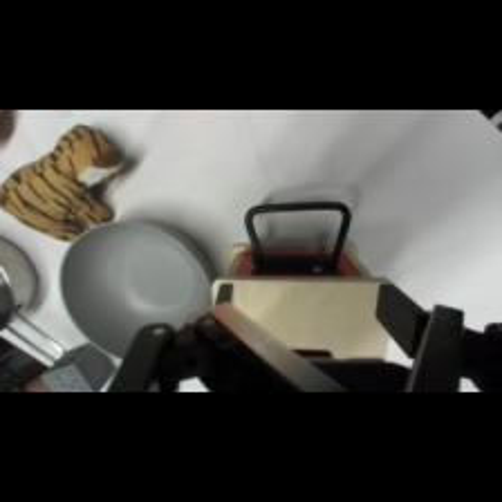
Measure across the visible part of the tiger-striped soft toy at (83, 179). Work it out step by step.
Physical size ≈ 12.1 cm
Endpoints: (27, 223), (121, 151)
Size in pixels = √((121 − 27)² + (223 − 151)²) = 118 px
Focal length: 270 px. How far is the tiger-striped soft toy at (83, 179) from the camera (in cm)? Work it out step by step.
Distance = focal length × physical size / size in pixels = 270 × 12.1 / 118 = 27.7 cm
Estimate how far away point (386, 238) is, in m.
0.316
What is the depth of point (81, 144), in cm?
25.8
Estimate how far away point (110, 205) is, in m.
0.330
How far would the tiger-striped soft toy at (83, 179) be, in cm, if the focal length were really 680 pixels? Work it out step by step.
Distance = focal length × physical size / size in pixels = 680 × 12.1 / 118 = 69.7 cm
